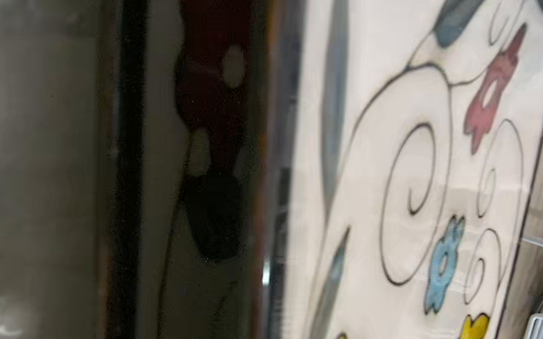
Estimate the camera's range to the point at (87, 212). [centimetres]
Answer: 8.8 centimetres.
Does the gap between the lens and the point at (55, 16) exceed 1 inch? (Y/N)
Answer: Y.
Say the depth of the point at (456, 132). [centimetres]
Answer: 12.3 centimetres.
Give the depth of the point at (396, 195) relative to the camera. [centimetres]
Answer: 10.3 centimetres.
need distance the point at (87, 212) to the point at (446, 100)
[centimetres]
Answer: 8.9 centimetres.
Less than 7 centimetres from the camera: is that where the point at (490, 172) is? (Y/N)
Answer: N.
